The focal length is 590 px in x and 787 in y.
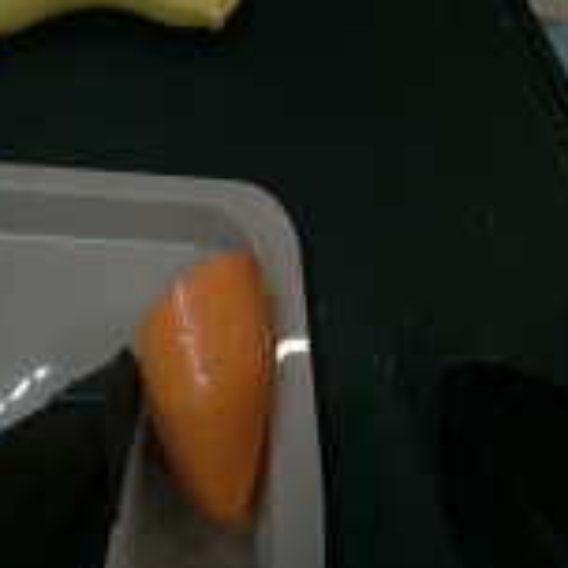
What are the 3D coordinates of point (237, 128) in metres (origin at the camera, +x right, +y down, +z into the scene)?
(-0.016, -0.040, 0.201)

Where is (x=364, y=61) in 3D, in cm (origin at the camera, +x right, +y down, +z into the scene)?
(2.9, -6.1, 21.3)

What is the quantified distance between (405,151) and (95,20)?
116 mm

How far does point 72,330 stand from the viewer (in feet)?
0.572

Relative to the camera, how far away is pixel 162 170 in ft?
0.638

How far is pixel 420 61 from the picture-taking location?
0.215 metres

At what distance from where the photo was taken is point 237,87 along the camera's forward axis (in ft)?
0.673

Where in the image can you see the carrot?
(211, 386)

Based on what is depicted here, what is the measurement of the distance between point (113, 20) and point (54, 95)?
0.030m

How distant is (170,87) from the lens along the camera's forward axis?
203mm

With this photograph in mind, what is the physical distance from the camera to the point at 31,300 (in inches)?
6.92

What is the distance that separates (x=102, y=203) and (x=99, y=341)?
32 mm

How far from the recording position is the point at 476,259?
196 mm

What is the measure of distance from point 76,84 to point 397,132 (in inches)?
4.45

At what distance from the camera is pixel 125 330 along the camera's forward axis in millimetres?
175
